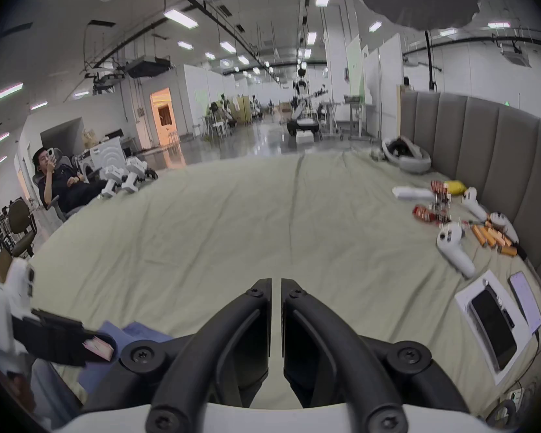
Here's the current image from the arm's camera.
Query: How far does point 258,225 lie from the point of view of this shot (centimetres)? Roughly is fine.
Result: Estimated at 45cm.
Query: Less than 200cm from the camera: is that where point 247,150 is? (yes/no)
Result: no
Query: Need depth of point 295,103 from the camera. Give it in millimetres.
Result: Close to 3792mm.
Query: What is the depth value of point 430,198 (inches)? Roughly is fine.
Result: Approximately 17in.
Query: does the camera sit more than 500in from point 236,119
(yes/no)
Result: no
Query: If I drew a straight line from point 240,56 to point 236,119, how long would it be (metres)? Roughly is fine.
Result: approx 2.73m
